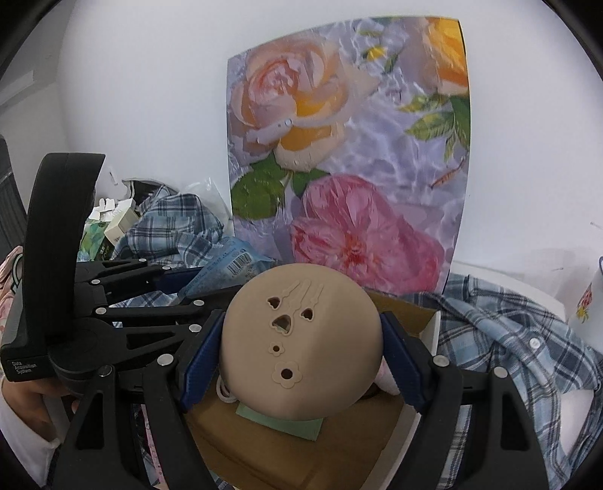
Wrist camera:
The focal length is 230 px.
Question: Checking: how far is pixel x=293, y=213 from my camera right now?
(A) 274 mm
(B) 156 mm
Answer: (A) 274 mm

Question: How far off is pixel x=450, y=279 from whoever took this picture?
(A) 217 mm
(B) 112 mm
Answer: (A) 217 mm

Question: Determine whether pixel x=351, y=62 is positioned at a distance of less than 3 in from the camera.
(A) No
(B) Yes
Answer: (A) No

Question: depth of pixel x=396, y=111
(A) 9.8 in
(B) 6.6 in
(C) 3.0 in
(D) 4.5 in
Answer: (B) 6.6 in

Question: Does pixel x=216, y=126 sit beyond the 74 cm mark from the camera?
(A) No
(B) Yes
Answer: (A) No

